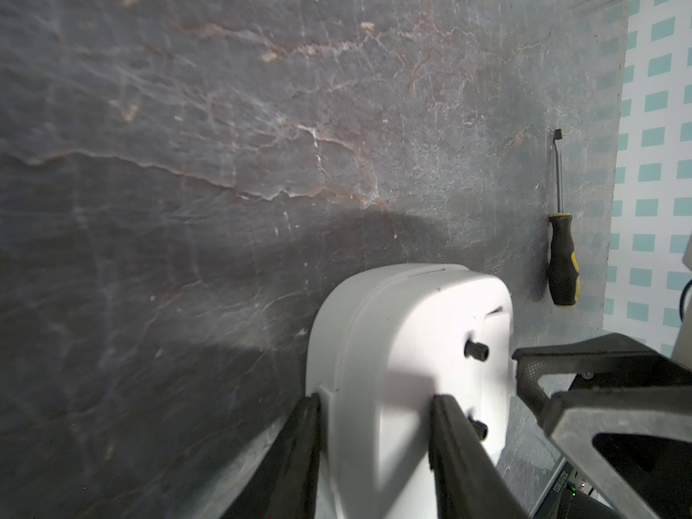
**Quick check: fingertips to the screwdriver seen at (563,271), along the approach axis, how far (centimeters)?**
That'd be 16.9 cm.

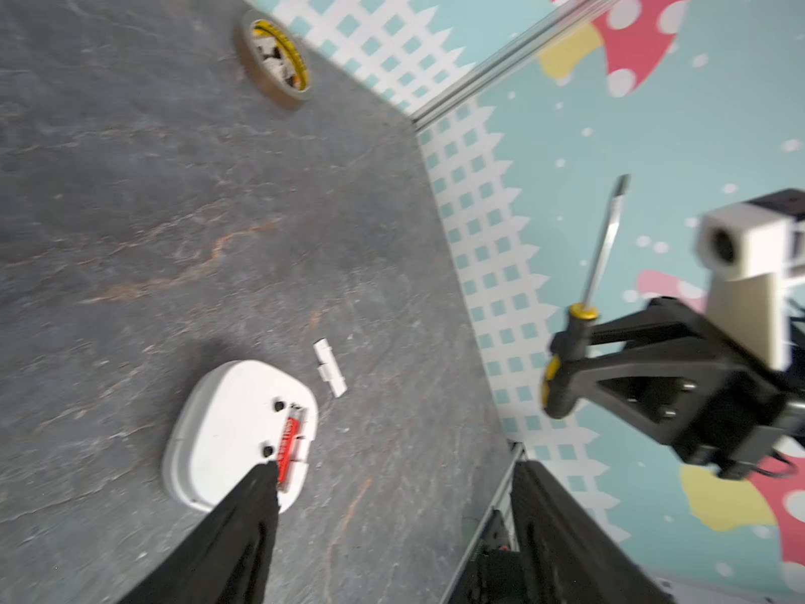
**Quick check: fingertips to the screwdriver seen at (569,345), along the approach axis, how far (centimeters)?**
That'd be 11.0 cm.

